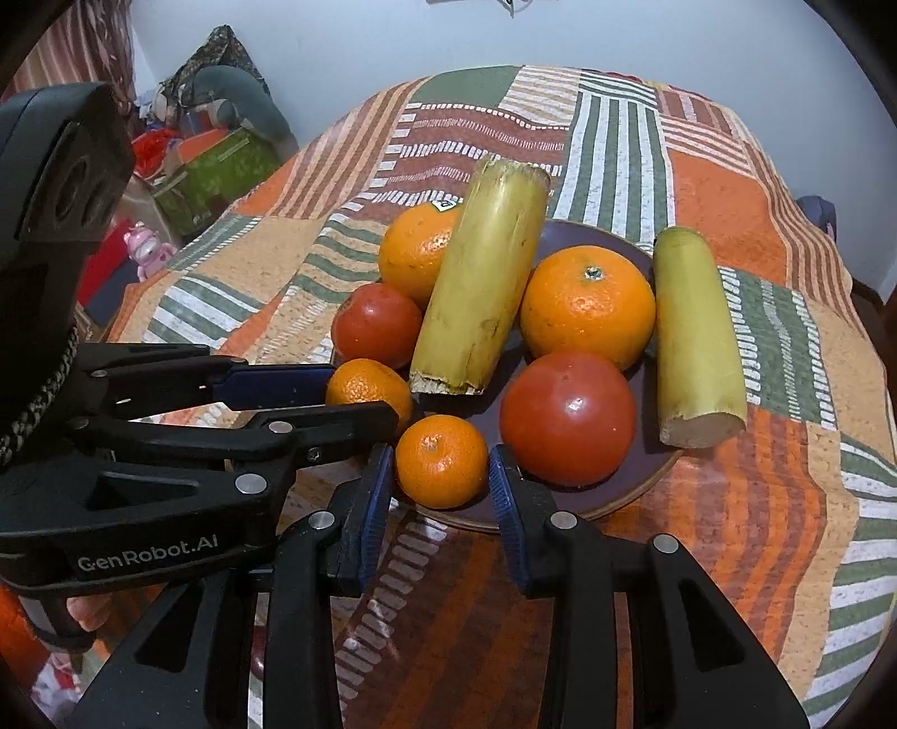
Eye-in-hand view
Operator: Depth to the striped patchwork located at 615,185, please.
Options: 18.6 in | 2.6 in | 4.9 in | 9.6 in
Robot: 9.6 in
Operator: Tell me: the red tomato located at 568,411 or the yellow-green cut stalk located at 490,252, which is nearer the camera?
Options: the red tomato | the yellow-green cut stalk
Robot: the red tomato
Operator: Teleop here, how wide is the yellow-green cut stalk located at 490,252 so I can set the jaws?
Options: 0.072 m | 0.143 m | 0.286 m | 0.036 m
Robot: 0.036 m
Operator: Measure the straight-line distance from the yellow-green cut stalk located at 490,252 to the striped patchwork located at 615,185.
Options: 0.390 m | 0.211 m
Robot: 0.211 m
